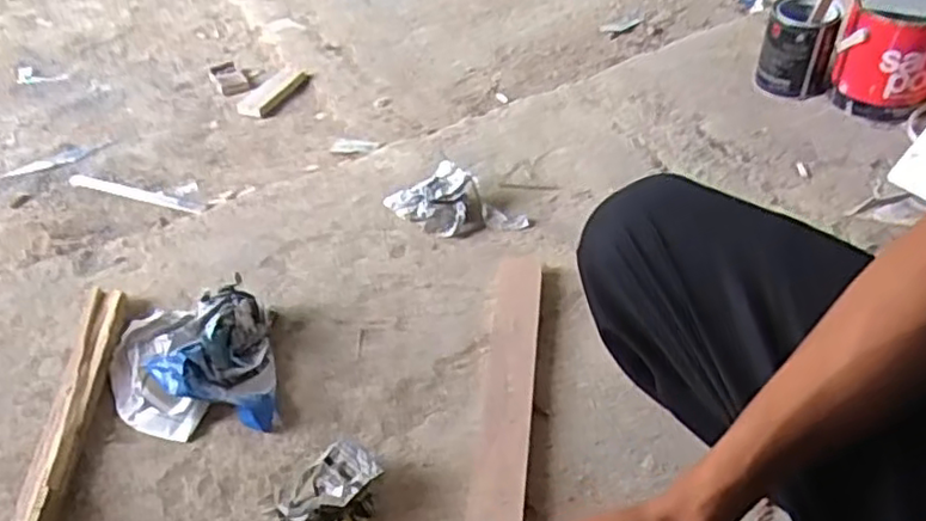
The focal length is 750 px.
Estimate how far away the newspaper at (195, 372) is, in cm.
88.9
